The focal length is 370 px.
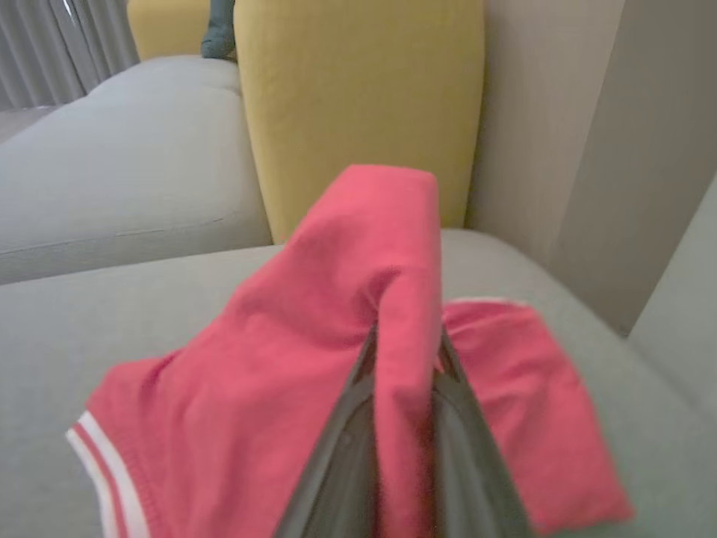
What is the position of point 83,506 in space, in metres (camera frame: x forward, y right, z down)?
(0.187, -0.139, 0.120)

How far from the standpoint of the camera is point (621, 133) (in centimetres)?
36.8

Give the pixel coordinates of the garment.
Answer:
(342, 359)

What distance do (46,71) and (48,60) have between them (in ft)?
0.24

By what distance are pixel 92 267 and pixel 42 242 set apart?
0.07 meters

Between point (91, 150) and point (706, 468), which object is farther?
point (91, 150)

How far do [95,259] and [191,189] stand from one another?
0.17 m

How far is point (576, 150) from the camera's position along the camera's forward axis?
0.38m

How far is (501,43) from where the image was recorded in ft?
1.52

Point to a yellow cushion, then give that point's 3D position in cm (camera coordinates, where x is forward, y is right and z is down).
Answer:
(364, 105), at (46.0, 0.9, -19.5)

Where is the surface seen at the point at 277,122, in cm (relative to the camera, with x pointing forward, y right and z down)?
(47.0, -9.5, -17.4)

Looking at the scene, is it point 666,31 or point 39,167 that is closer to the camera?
point 666,31

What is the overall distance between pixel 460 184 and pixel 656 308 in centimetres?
38.4

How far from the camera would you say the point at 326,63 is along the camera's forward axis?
431 millimetres

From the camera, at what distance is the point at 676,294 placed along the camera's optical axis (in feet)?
1.67

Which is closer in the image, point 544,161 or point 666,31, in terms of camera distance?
point 666,31

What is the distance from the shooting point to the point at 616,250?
46.6 cm

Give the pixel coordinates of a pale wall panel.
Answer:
(635,149)

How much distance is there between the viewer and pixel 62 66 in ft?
9.71

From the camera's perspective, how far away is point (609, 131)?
36.4 cm
